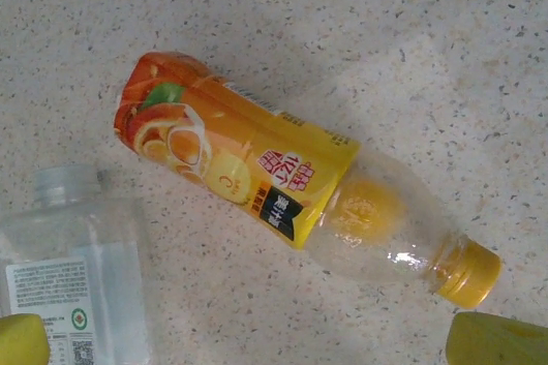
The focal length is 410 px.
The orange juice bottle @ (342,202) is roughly 5.7 cm across.
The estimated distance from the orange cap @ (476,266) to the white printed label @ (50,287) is 22.7 cm.
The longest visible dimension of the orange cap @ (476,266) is 2.8 cm.
